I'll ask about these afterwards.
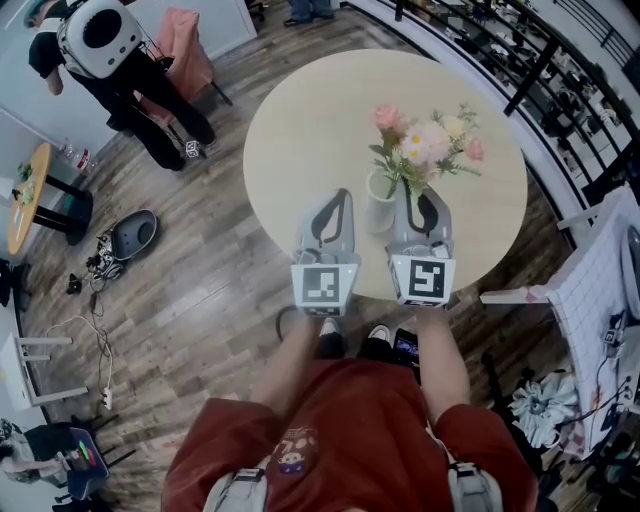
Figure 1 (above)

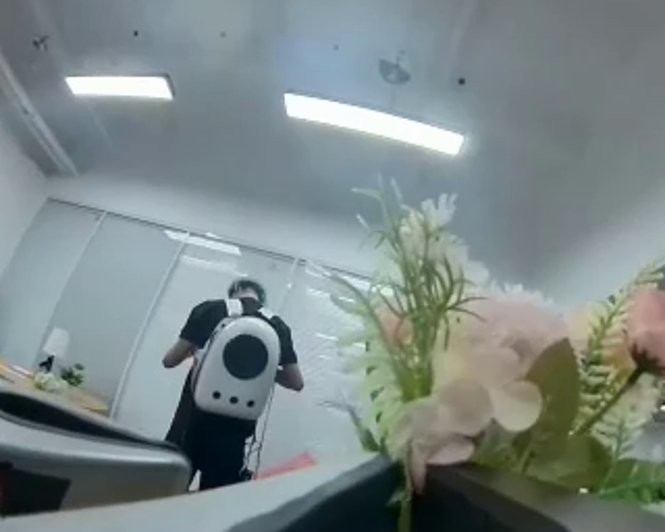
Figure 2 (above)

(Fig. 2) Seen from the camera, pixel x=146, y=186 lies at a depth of 11.2 feet.
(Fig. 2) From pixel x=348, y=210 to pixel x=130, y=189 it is 8.1 feet.
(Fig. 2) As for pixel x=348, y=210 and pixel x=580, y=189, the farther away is pixel x=348, y=210.
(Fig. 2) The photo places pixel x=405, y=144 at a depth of 9.5 feet.
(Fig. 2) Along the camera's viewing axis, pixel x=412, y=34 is 6.9 feet out.
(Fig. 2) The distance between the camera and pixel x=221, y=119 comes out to 10.9 feet.
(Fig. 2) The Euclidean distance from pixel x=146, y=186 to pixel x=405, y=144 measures 9.3 feet.
